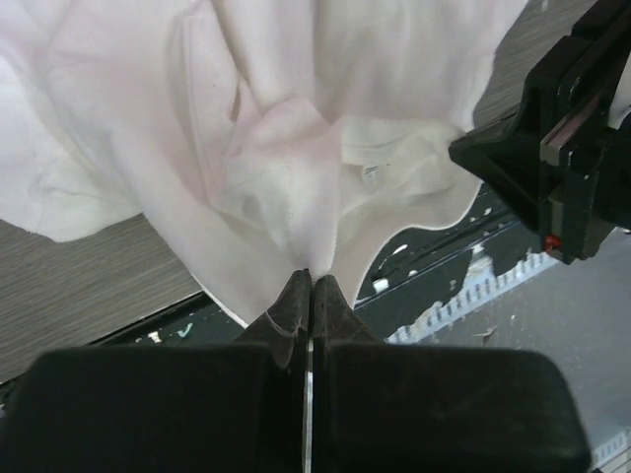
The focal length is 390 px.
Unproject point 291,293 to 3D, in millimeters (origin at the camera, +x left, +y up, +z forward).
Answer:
(8, -17, 120)

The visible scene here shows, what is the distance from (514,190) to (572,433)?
20.3cm

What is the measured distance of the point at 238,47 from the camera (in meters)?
0.209

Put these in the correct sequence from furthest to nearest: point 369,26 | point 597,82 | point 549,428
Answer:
point 369,26 > point 597,82 > point 549,428

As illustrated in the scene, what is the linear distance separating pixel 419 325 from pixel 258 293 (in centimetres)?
21.8

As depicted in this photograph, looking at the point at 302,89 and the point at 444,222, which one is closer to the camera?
the point at 302,89

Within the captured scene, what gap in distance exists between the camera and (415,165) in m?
0.250

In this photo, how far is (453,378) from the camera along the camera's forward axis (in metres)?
0.034

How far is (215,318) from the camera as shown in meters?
0.280

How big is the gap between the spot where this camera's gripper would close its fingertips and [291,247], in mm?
17

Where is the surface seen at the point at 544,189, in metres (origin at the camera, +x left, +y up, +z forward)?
(-0.098, 0.021, 0.164)

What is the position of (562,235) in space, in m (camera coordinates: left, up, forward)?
(-0.109, 0.001, 0.169)

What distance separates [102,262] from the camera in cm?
24.3

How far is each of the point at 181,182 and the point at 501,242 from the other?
282 mm

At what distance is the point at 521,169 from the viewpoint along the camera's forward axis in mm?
192

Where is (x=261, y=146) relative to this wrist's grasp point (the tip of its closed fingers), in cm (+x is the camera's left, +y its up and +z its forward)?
(2.4, 6.2, 3.9)

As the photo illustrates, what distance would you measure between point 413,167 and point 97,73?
0.187m

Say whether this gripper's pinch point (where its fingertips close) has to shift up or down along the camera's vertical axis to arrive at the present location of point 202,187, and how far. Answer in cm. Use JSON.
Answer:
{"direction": "up", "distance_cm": 4.4}

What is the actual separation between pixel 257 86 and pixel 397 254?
173 millimetres

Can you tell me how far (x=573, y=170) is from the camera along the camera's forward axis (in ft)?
0.444

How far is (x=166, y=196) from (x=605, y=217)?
0.196 metres

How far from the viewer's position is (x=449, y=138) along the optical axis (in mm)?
246

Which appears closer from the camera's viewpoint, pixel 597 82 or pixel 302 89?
pixel 597 82

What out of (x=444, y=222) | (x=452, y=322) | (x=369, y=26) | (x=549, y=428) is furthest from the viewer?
(x=452, y=322)

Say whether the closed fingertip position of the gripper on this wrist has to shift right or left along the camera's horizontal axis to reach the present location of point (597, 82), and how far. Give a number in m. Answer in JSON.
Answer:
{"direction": "right", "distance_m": 0.095}

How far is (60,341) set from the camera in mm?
250

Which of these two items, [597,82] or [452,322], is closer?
[597,82]
